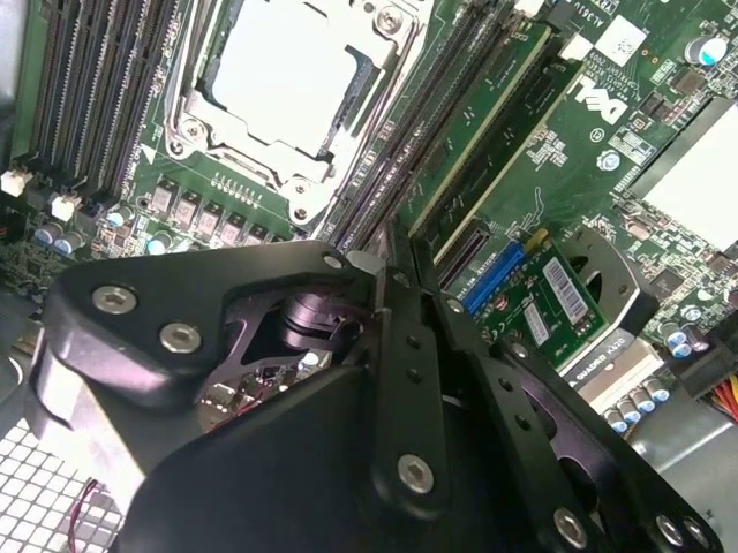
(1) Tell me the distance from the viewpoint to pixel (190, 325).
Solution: Roughly 76mm.
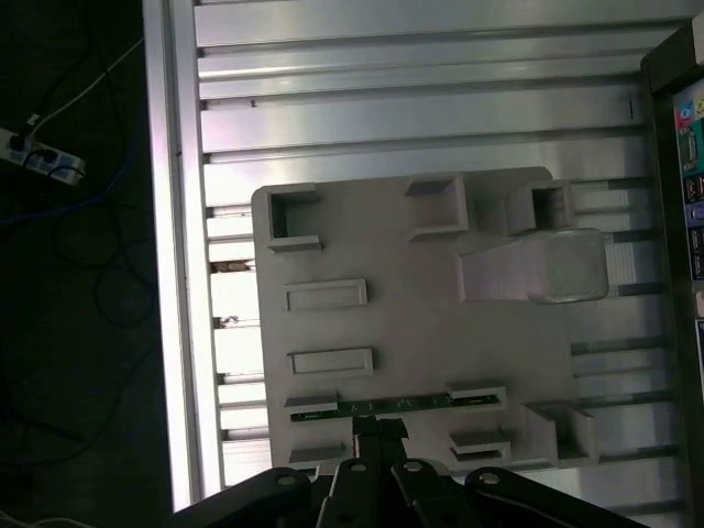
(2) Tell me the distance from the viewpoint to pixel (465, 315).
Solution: Roughly 307mm.
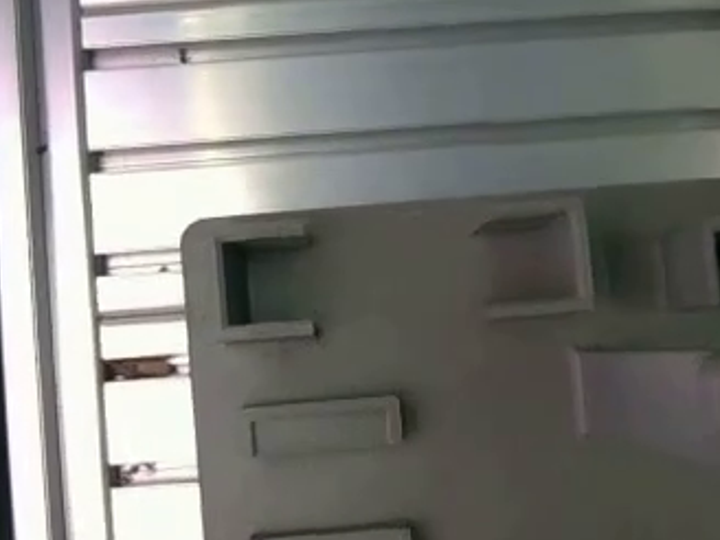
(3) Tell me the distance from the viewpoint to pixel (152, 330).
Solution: Roughly 326mm.
